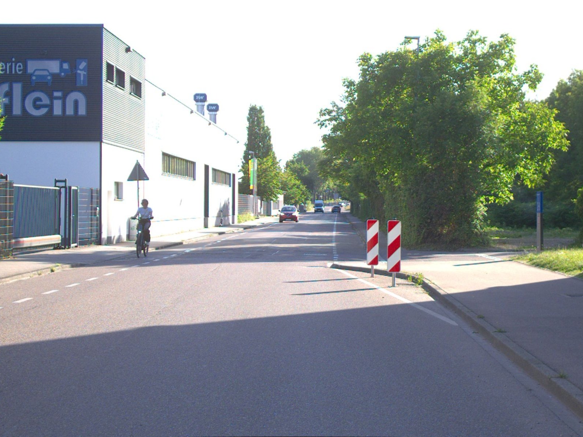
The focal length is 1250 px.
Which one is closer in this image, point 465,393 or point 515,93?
point 465,393

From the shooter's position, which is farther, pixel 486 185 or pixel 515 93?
pixel 515 93

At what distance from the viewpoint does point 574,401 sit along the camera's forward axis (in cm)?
986

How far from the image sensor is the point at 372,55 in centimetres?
5023

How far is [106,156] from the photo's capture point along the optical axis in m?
46.7

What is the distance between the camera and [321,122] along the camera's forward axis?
49.9 meters

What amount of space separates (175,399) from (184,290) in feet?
40.0

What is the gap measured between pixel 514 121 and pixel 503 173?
2.26 metres

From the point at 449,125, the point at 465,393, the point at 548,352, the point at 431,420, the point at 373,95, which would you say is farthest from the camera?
the point at 373,95

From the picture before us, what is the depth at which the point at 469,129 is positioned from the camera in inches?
1807

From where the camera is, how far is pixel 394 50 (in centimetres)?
5012

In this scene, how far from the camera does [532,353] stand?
1278 cm

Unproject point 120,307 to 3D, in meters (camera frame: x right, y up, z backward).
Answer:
(-2.59, -1.33, -18.88)

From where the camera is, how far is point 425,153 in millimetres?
48932

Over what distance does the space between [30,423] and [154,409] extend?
1.05m

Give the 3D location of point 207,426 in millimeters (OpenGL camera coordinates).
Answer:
(-592, -1457, -8792)

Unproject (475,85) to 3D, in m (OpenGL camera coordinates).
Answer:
(7.05, 5.06, -47.77)

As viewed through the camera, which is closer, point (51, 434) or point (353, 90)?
point (51, 434)

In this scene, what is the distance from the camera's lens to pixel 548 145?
49625mm

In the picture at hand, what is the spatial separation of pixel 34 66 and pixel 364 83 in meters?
13.2

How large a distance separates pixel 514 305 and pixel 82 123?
30.2 metres

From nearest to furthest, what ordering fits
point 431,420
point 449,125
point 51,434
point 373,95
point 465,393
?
point 51,434 → point 431,420 → point 465,393 → point 449,125 → point 373,95

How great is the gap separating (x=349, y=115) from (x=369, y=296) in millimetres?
29034
